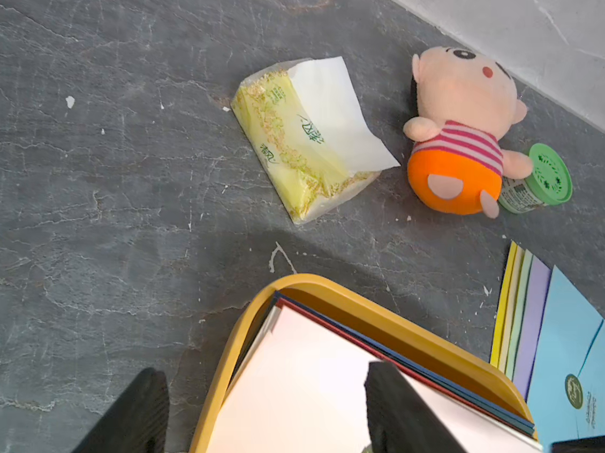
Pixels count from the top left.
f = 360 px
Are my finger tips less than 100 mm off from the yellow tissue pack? no
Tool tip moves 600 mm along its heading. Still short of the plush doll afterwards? no
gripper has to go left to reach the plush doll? no
